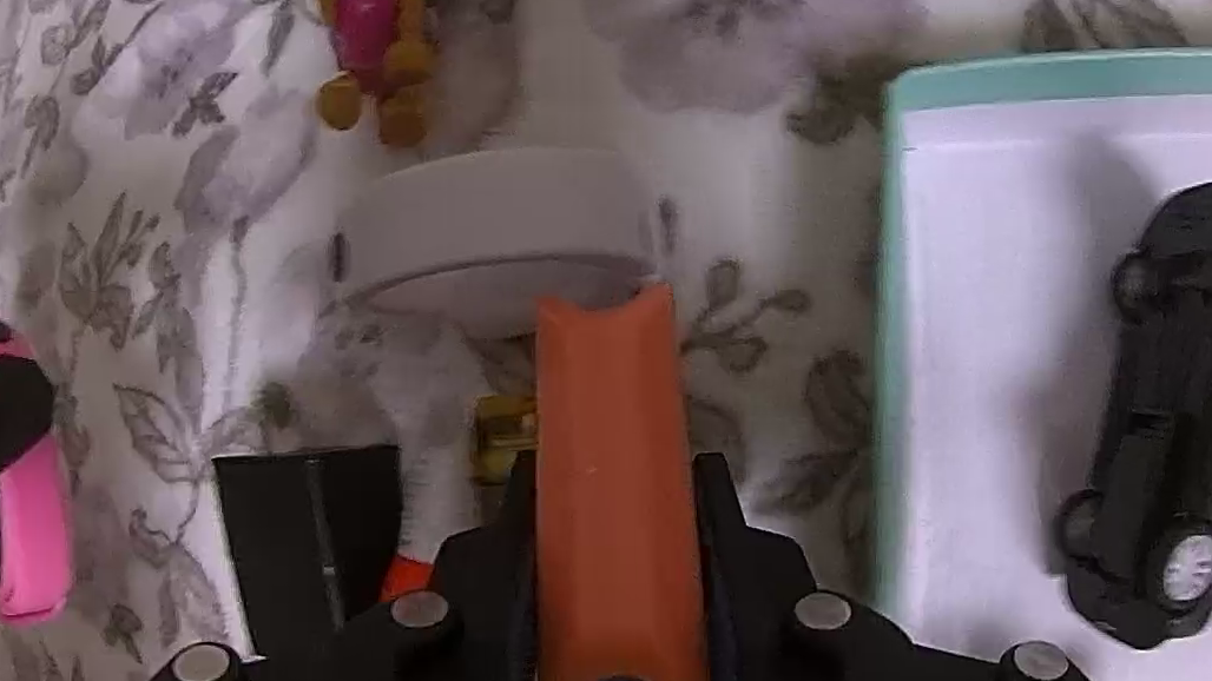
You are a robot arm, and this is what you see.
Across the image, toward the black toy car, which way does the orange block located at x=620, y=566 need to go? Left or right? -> Right.
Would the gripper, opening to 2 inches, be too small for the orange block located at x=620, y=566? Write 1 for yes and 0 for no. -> 0
